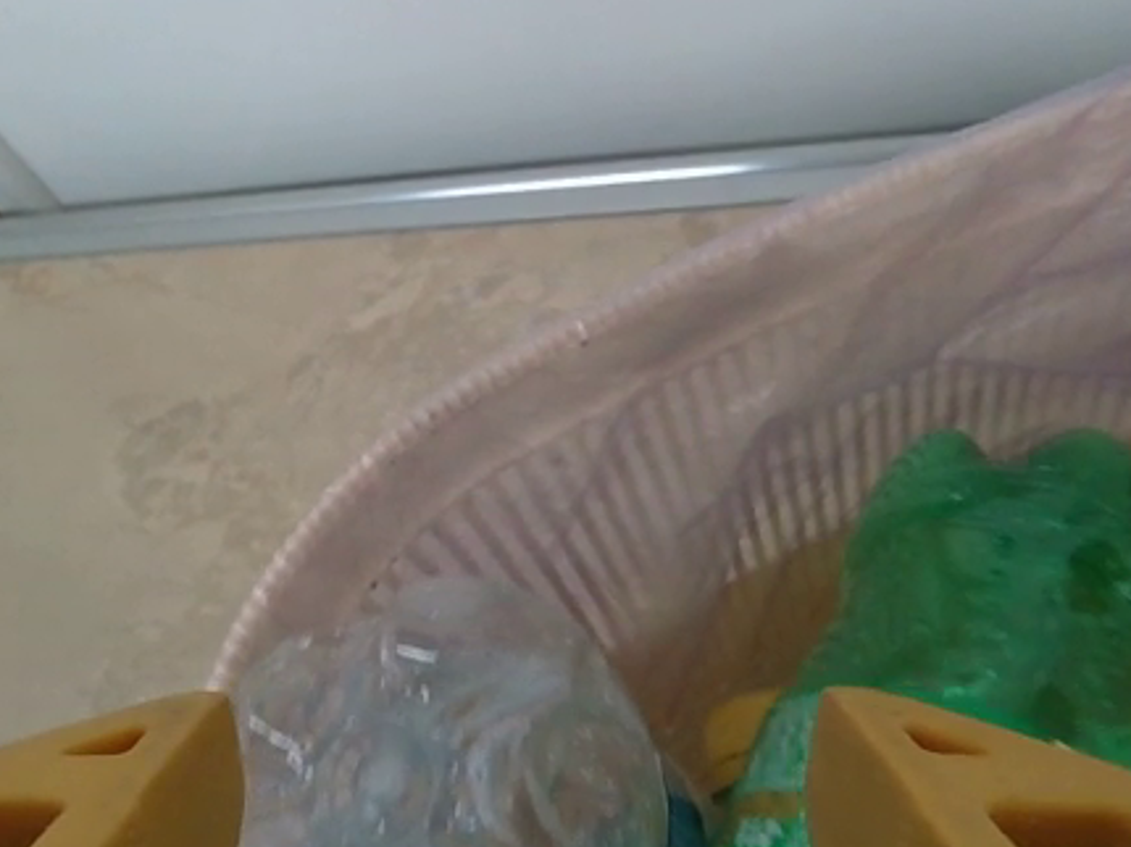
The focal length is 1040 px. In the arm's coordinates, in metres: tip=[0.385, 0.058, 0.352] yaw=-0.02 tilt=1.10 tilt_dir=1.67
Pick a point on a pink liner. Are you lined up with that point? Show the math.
Pink liner: pixel (1050, 266)
Going straight down, the gripper lands: below the image
Offset right in the image: about 0.082 m
Offset up in the image: about 0.098 m
Image right, in the arm's axes = (cos(yaw), sin(yaw)) = (cos(-0.02), sin(-0.02)) = (1.000, -0.020)
Image up, in the arm's axes = (-sin(yaw), cos(yaw)) = (0.020, 1.000)
Move = offset right * image right + offset up * image up = 0.082 * (1.000, -0.020) + 0.098 * (0.020, 1.000) = (0.084, 0.096) m
New position = tip + move = (0.385, 0.058) + (0.084, 0.096) = (0.469, 0.154) m
Distance to move = sqrt(0.084^2 + 0.096^2) = 0.128 m
Lined up (within 0.02 m)? 0.128 >= 0.02, so no
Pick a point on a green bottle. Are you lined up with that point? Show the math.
Green bottle: pixel (998, 553)
Going straight down, the gripper lands: below the image
Offset right in the image: about 0.060 m
Offset up in the image: about 0.046 m
Image right, in the arm's axes = (cos(yaw), sin(yaw)) = (cos(-0.02), sin(-0.02)) = (1.000, -0.020)
Image up, in the arm's axes = (-sin(yaw), cos(yaw)) = (0.020, 1.000)
Move = offset right * image right + offset up * image up = 0.060 * (1.000, -0.020) + 0.046 * (0.020, 1.000) = (0.061, 0.045) m
New position = tip + move = (0.385, 0.058) + (0.061, 0.045) = (0.446, 0.103) m
Distance to move = sqrt(0.061^2 + 0.045^2) = 0.076 m
Lined up (within 0.02 m)? 0.076 >= 0.02, so no
